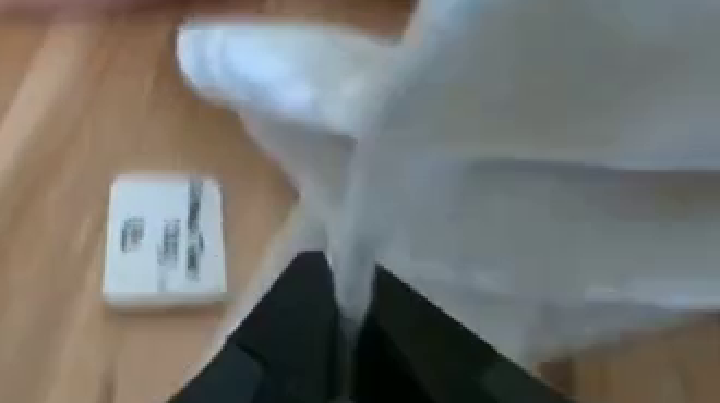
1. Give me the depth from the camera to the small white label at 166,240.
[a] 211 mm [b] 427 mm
[a]
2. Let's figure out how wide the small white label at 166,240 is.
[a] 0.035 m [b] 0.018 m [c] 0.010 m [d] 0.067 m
[a]
